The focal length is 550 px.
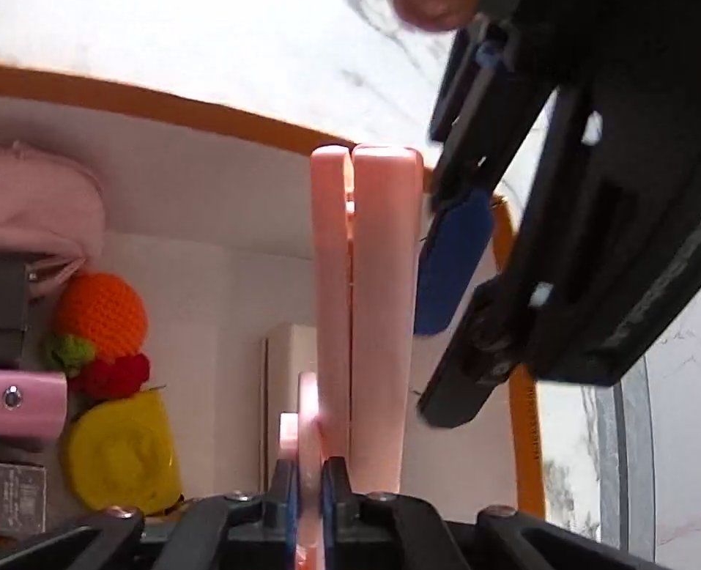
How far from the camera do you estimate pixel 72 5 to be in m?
0.29

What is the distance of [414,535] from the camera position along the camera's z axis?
0.08m

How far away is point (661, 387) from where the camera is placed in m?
1.40

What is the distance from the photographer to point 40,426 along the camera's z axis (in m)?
0.17

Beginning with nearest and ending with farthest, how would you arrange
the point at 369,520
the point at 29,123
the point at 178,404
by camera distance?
the point at 369,520 → the point at 29,123 → the point at 178,404

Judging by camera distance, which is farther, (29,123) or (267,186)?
(267,186)

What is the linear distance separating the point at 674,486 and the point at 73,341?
1.60 m

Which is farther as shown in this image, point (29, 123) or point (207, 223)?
point (207, 223)

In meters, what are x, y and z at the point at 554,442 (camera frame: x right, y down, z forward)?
(0.179, 0.133, 0.439)

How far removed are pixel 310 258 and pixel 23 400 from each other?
20.1 centimetres

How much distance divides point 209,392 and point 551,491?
12.27 inches

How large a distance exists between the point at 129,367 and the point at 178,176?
90 mm

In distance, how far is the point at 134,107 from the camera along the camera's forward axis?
18.8 centimetres

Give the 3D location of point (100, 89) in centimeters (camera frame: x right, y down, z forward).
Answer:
(-8.9, -7.3, 17.6)

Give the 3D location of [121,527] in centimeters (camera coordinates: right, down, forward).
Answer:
(-3.6, 3.8, 7.6)

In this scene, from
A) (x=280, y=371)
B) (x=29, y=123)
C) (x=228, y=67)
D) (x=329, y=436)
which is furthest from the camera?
(x=228, y=67)

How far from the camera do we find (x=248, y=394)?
0.29m

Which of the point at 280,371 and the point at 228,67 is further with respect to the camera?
the point at 228,67

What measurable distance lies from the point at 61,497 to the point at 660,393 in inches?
63.02

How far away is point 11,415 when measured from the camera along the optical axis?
15.8cm

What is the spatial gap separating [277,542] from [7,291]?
0.15 m

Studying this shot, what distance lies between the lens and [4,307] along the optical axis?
16.7 cm

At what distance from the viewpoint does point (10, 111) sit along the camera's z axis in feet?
0.56
